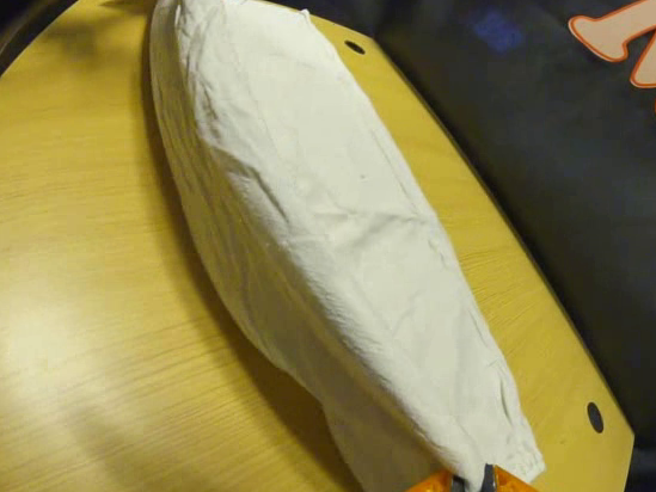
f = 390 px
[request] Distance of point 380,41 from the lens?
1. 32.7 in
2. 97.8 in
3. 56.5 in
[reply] 1
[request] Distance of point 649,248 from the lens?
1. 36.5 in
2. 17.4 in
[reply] 2
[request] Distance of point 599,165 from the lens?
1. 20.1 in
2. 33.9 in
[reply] 1
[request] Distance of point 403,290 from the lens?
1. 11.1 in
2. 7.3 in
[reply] 1
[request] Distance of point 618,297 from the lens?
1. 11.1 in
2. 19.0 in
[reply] 2
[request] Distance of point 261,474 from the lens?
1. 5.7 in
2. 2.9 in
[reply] 1
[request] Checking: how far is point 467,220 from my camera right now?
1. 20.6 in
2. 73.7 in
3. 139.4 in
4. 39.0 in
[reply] 1
